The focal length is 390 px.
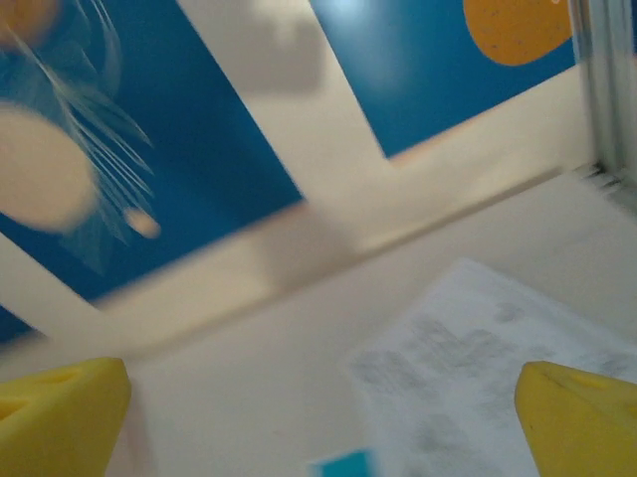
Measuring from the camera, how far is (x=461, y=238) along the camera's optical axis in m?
0.529

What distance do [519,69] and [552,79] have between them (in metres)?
0.049

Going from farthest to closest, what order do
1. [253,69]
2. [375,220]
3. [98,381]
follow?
[375,220] > [253,69] > [98,381]

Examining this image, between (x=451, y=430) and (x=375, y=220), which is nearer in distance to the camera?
(x=451, y=430)

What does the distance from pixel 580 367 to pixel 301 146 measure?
0.393m

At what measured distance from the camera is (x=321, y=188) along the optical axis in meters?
0.561

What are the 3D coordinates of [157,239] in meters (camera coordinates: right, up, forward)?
(-0.245, -0.002, 0.601)

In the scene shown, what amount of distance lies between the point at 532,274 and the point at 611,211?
11.9cm

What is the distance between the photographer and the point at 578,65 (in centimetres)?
47.8

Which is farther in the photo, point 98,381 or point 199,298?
point 199,298

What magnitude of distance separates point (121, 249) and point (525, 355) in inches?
22.24

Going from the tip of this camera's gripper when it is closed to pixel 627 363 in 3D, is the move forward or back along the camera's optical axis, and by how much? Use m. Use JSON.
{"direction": "forward", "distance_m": 0.230}

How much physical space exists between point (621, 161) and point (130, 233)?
69.7 cm

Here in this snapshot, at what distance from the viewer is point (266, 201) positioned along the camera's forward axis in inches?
22.43

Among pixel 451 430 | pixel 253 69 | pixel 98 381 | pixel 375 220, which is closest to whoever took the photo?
pixel 98 381

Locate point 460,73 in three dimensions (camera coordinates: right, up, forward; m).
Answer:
(0.178, 0.205, 0.481)

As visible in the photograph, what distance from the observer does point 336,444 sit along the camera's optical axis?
40.0cm

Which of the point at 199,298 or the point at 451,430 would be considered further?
the point at 199,298

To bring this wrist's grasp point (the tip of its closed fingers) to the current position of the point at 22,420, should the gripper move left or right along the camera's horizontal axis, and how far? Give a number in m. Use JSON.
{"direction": "left", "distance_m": 0.050}

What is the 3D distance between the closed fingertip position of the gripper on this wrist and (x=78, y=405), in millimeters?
51

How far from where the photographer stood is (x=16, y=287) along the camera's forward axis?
25.51 inches

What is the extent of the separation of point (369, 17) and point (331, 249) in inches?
12.81

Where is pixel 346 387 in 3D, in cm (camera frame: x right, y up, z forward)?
(3.5, -17.0, 44.5)

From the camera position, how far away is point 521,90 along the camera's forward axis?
19.50 inches

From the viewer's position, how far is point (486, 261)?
1.570 ft

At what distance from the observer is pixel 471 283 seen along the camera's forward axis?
464 mm

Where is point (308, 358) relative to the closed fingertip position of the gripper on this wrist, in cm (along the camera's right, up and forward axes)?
(-1.3, -12.3, 41.6)
